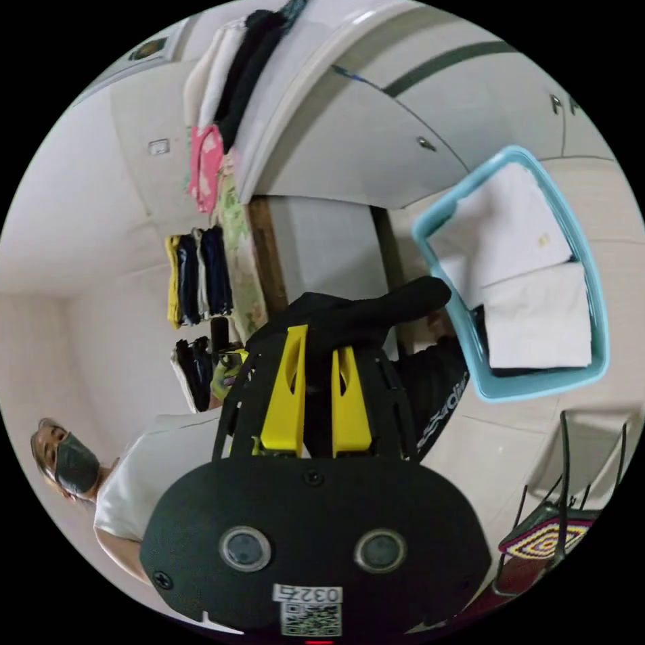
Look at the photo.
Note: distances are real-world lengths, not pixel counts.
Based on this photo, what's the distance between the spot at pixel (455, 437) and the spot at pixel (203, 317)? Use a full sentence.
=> A string stretched from the spot at pixel (455, 437) to the spot at pixel (203, 317) would measure 48.4 inches.
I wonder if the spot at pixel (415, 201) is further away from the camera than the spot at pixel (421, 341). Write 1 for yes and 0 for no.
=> 0
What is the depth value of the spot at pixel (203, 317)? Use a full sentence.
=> The spot at pixel (203, 317) is at a depth of 23.2 inches.
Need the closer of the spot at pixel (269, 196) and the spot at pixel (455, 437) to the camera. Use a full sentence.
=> Checking the spot at pixel (269, 196) against the spot at pixel (455, 437), the one with less depth is the spot at pixel (269, 196).
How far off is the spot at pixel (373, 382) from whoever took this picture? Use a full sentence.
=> The camera is separated from the spot at pixel (373, 382) by 3.2 inches.
